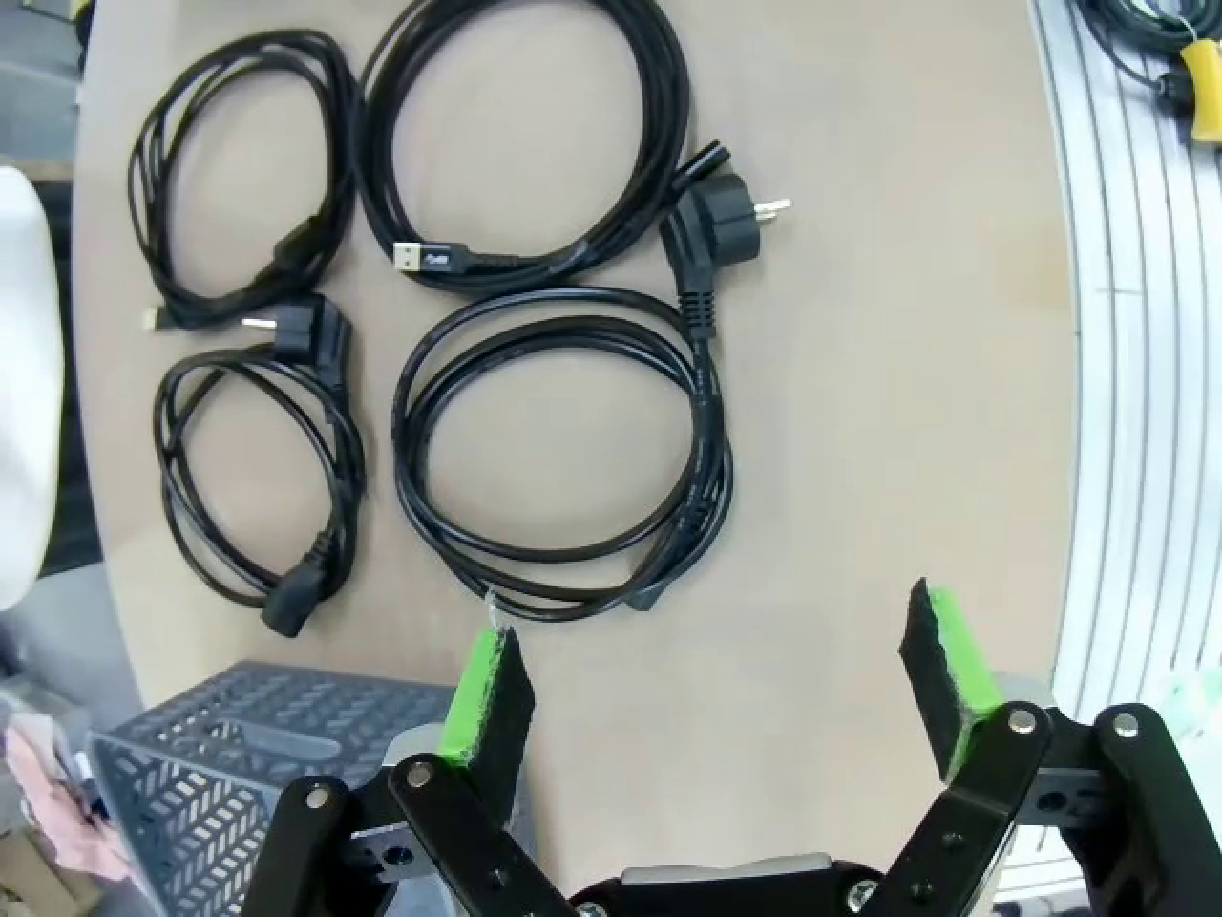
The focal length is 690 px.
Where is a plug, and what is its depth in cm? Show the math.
Position in the image: (711, 228)
Edges: (663, 221), (732, 262)
Apparent size = √((732 − 663)² + (262 − 221)²) = 80 px
Real size ≈ 3.2 cm
Distance = focal length × real size / apparent size = 690 × 3.2 / 80 = 27.6 cm
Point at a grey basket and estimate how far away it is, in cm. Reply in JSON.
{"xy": [231, 753], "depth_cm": 26.8}
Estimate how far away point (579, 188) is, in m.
0.299
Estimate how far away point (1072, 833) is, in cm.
8.3
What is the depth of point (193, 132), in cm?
33.0
